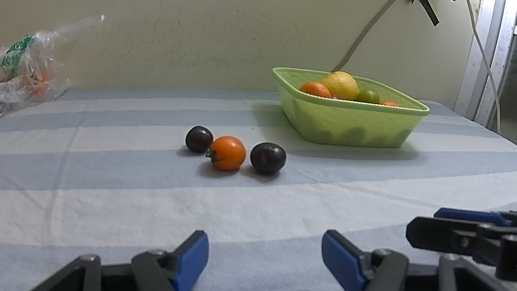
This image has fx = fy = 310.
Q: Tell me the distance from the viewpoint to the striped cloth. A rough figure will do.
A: 22 centimeters
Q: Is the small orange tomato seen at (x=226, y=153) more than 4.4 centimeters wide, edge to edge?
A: no
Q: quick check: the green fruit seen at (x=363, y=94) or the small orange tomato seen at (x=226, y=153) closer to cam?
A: the small orange tomato
